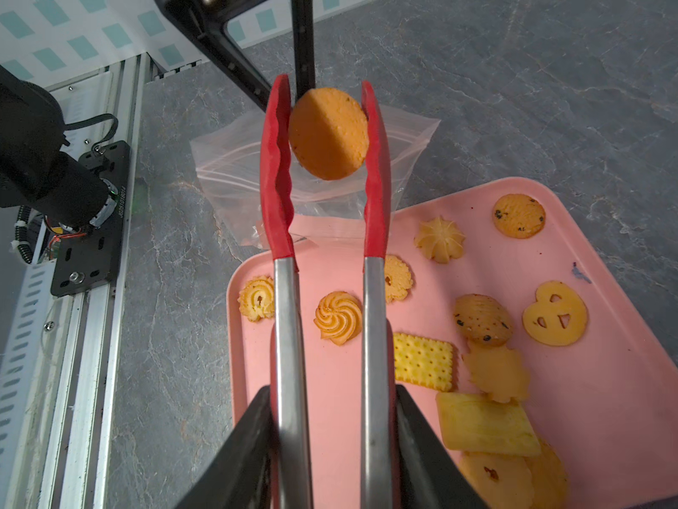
<question>Which of pixel column 384, row 188 and the table at column 551, row 88 is at the front, depth-wise?</question>
<answer>Looks like pixel column 384, row 188.</answer>
<question>Estimate the depth separation of the tray at column 616, row 397 relative to pixel column 376, row 426.</question>
<answer>13 centimeters behind.</answer>
<question>Between the tray at column 616, row 397 and the table at column 551, row 88, what's the distance?</question>
<answer>It comes to 29 centimeters.</answer>
